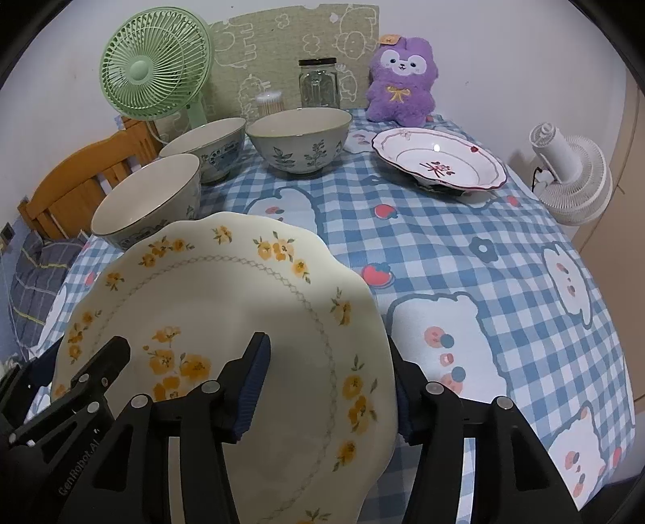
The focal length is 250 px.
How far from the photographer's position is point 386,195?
0.246m

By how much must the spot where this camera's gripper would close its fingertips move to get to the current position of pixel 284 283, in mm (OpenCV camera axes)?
(-21, -33, 10)

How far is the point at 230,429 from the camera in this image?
60 mm

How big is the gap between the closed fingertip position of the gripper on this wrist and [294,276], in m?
0.040

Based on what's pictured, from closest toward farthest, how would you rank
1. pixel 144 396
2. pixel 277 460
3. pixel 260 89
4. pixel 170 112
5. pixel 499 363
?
pixel 144 396 < pixel 277 460 < pixel 499 363 < pixel 170 112 < pixel 260 89

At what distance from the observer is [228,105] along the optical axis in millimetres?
447

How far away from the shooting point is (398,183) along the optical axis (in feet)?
0.859

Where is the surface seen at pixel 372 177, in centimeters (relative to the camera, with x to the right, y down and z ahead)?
(6.2, -11.8, 27.2)

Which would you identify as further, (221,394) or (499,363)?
(499,363)

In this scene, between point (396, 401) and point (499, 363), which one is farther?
point (499, 363)

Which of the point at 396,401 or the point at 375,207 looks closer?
the point at 396,401

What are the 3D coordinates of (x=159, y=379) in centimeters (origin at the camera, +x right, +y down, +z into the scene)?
(-10.0, 6.4, 12.2)

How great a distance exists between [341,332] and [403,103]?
0.454 m

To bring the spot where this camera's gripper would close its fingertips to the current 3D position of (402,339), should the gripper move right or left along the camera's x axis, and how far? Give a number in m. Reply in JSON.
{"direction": "right", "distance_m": 0.052}

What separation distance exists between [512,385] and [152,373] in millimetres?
237

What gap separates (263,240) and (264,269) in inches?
0.69

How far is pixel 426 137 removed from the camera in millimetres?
305

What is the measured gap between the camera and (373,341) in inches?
3.71

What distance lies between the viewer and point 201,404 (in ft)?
0.210

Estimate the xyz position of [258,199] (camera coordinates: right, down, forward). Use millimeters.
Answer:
(-70, -87, 263)

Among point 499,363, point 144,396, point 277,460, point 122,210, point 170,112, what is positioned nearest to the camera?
point 144,396

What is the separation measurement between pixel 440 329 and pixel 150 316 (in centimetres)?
20.2

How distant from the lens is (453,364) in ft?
0.447

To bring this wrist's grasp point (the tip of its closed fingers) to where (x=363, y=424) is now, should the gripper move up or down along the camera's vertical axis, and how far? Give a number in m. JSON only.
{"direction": "down", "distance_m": 0.017}

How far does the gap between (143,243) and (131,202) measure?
0.110 meters

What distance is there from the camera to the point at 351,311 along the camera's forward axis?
4.24 inches

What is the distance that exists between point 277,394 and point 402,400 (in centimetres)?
6.7
